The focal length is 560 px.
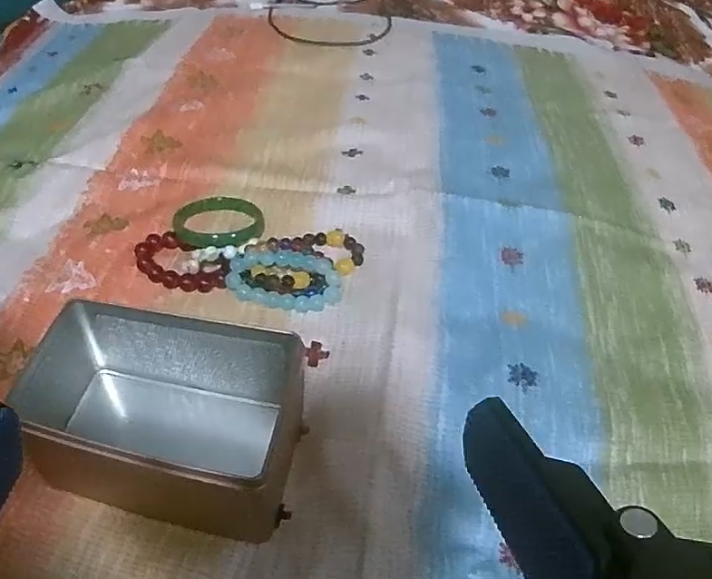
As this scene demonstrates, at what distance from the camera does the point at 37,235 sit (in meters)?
0.412

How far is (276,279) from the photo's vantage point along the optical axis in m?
0.402

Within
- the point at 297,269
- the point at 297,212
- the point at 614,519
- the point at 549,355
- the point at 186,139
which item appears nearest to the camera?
the point at 614,519

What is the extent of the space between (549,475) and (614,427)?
0.929ft

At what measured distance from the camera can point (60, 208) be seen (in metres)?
0.436

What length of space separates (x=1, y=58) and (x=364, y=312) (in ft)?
2.270

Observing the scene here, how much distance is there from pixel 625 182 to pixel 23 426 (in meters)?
0.555

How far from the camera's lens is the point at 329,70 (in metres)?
0.632

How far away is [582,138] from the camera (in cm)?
56.9

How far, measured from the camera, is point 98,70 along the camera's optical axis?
0.627 m

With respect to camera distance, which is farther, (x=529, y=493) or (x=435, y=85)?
(x=435, y=85)

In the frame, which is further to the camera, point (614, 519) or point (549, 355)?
point (549, 355)

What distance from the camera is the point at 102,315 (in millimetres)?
299

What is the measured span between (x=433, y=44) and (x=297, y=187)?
370 mm

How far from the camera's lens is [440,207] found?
0.465 metres

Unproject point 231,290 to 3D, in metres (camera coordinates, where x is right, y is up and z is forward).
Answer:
(-0.089, -0.001, 0.394)

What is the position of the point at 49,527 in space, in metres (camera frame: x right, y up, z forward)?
(-0.161, -0.135, 0.252)

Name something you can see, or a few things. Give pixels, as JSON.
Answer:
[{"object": "green bangle", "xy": [216, 222]}, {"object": "light blue bead bracelet", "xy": [284, 281]}, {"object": "dark red bead bracelet", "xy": [170, 263]}]
